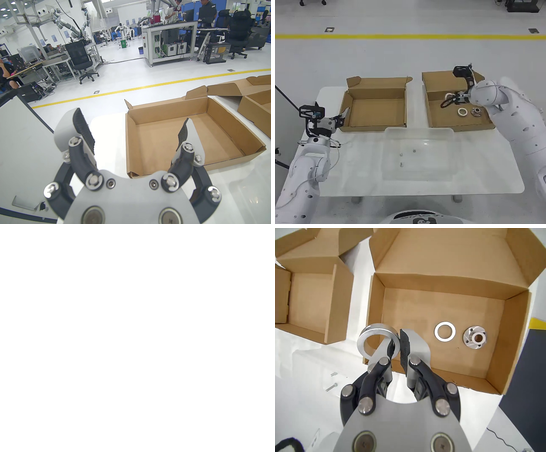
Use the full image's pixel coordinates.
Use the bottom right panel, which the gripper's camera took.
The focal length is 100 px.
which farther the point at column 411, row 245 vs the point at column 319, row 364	The point at column 319, row 364.
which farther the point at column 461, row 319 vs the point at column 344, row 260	The point at column 344, row 260.
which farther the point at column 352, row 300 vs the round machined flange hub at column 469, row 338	The point at column 352, row 300.
